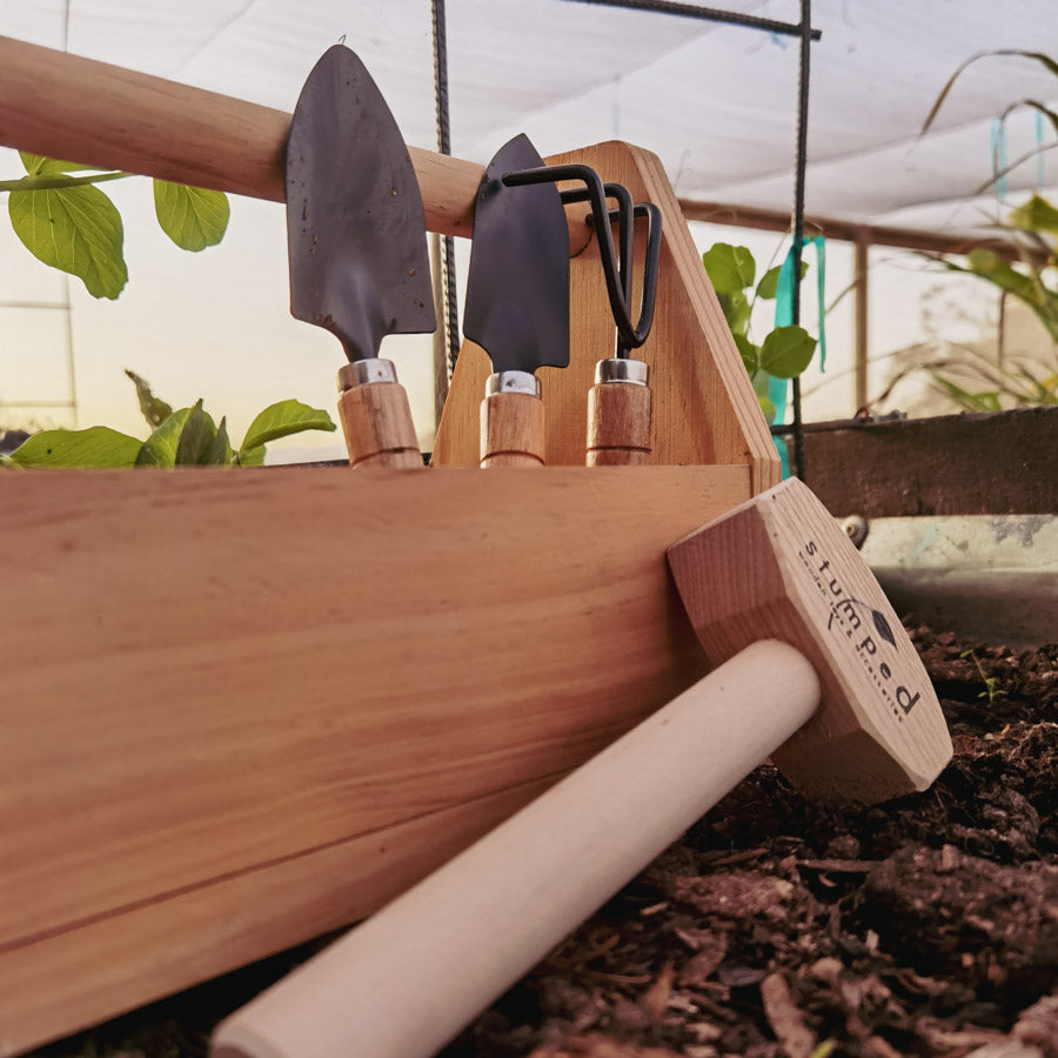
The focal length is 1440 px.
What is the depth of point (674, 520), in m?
0.659
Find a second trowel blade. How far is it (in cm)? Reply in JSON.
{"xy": [520, 267], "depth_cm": 70.6}
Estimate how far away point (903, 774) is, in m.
0.629
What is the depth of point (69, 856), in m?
0.496
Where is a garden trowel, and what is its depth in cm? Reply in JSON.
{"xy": [356, 249], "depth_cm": 65.3}
